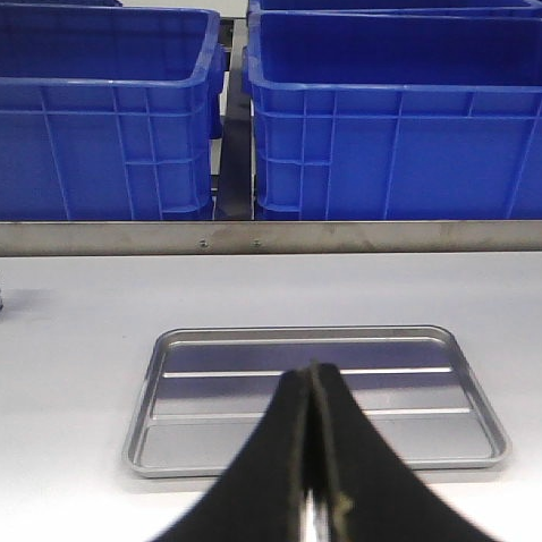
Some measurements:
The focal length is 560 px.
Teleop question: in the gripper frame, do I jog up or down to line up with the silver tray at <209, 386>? down
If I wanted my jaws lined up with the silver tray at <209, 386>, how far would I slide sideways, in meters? left by 0.070 m
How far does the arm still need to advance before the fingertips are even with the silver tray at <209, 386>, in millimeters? 245 mm
